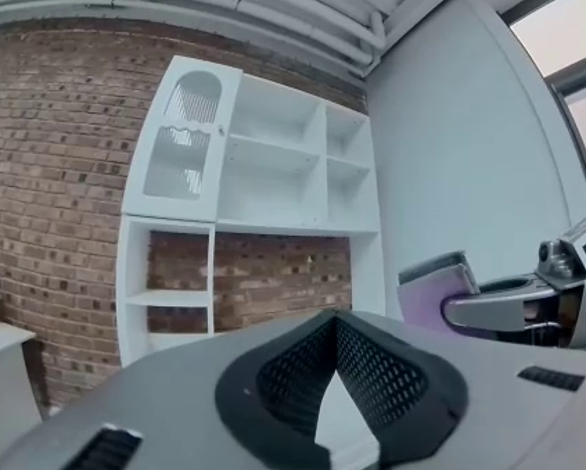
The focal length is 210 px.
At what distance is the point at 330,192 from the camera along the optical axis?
3.788 feet

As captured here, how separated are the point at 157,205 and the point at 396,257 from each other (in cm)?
124.4

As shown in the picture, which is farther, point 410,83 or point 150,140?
point 410,83

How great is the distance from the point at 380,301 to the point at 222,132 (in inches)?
39.30

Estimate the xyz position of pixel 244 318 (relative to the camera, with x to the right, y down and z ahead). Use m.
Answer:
(-0.239, 0.401, 1.012)

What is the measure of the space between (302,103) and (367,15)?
1.065m

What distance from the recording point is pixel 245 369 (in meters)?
0.064

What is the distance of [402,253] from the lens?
1.172 meters

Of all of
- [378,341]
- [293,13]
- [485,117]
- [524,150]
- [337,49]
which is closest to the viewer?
[378,341]

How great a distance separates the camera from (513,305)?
112mm

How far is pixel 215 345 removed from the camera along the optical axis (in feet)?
0.269

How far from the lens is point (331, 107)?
0.933 m

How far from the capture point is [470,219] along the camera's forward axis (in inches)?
30.64

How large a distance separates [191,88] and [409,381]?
39.20 inches

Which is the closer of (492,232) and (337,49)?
(492,232)

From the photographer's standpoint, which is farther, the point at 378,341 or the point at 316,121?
the point at 316,121

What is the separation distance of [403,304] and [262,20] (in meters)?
1.665

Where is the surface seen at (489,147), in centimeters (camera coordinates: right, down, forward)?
(90.4, -39.0, 65.0)

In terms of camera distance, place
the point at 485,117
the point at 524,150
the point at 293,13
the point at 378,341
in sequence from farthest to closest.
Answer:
the point at 293,13, the point at 485,117, the point at 524,150, the point at 378,341

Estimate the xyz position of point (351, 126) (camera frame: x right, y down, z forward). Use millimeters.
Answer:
(319, -621, 1065)

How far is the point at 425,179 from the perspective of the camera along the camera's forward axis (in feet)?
3.274

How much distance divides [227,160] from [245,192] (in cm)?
17.0

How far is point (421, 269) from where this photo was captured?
0.603 feet
